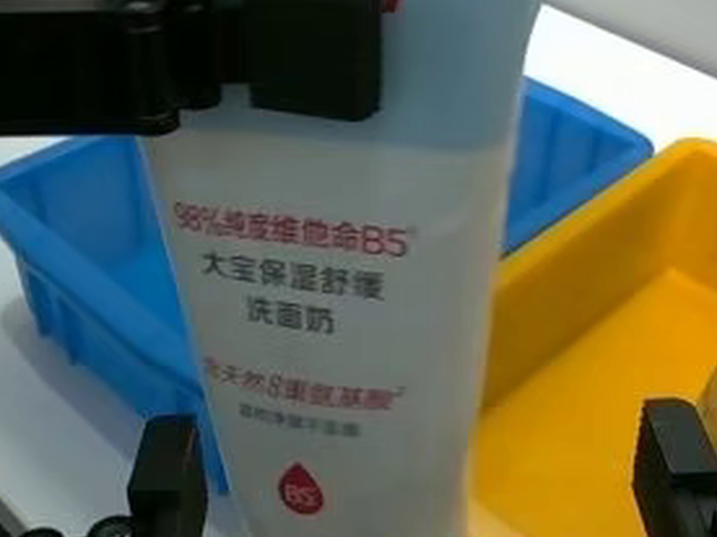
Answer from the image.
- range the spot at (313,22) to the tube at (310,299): 50 millimeters
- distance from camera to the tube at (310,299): 170 millimeters
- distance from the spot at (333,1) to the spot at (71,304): 270 millimeters
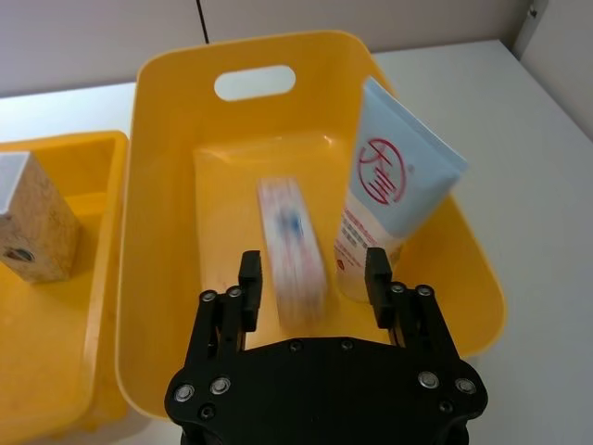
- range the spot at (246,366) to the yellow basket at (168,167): 238 millimeters
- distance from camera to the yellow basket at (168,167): 310 millimeters
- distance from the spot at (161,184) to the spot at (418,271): 204 millimeters
